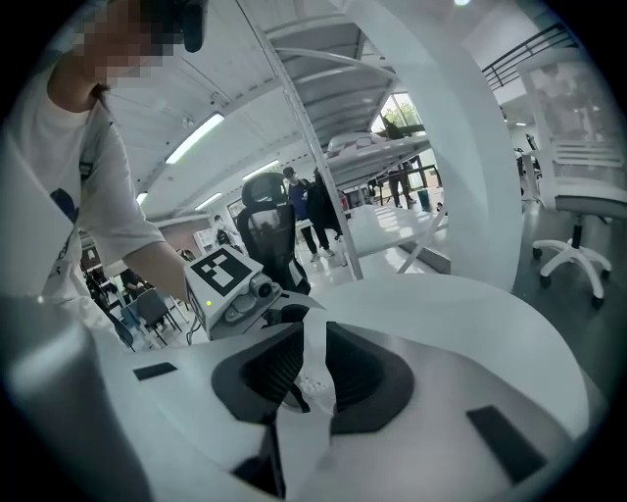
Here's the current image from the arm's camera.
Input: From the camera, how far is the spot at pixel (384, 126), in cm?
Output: 124.4 cm
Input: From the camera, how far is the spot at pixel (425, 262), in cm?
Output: 104.3 cm
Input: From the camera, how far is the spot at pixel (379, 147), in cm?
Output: 50.3 cm
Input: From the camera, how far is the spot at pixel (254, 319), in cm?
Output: 15.3 cm
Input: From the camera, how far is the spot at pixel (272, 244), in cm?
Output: 75.8 cm
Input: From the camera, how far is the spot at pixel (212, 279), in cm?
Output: 14.5 cm
